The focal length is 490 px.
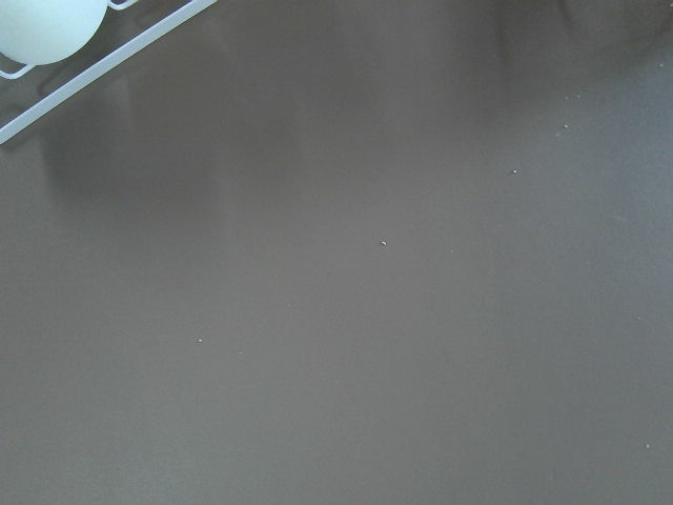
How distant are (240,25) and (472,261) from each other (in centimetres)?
22.9

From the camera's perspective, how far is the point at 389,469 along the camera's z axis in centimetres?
35.2

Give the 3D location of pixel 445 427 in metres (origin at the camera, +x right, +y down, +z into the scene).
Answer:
(0.077, 0.123, 0.349)

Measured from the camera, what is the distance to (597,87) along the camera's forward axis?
33.3 cm

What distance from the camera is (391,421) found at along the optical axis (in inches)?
13.78

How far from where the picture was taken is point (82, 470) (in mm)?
356

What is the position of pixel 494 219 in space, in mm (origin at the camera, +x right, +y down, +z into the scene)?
(110, -25, 340)

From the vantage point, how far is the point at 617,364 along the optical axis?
0.343m

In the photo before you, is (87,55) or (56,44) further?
(87,55)

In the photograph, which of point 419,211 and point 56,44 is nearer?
point 56,44

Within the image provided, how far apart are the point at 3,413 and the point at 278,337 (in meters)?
0.210

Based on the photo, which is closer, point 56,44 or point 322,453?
point 56,44

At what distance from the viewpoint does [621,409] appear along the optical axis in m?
0.345

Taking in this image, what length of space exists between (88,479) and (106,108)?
0.877 feet

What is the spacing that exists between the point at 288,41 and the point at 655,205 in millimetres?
277

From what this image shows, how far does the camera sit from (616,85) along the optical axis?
1.092 feet

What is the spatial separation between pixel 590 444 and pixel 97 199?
0.390 meters

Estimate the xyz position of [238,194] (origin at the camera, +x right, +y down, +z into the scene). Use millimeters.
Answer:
(-69, -43, 343)

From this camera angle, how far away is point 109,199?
0.345 meters

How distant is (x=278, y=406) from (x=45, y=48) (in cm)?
26.0

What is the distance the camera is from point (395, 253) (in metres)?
0.343
